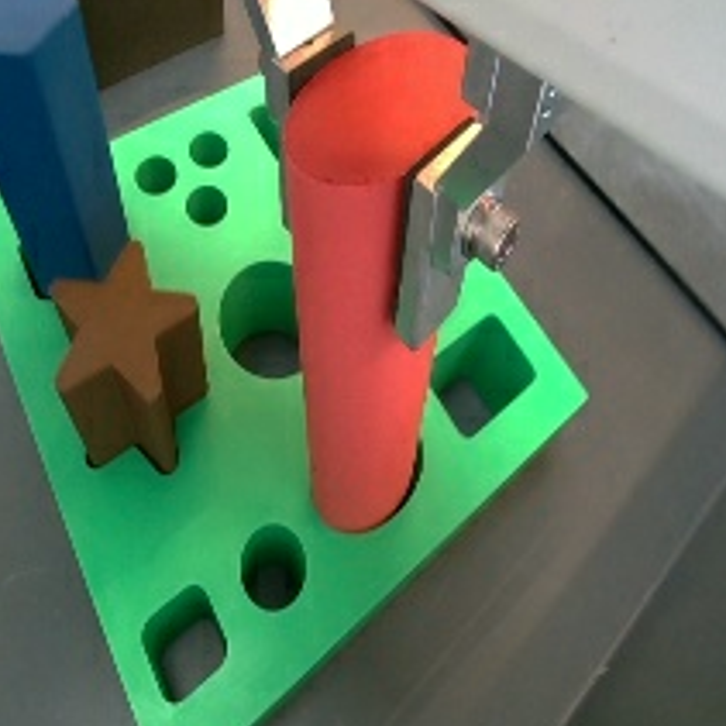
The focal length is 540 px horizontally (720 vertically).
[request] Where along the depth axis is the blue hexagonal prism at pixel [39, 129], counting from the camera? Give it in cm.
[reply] 18.6 centimeters
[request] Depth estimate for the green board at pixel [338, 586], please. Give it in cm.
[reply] 21.7 centimeters
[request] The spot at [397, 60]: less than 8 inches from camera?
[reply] Yes
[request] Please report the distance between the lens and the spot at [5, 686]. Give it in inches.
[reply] 8.8 inches
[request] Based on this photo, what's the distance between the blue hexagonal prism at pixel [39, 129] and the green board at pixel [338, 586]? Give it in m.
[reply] 0.172 meters
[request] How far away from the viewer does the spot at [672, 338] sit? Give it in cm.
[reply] 36.5 centimeters
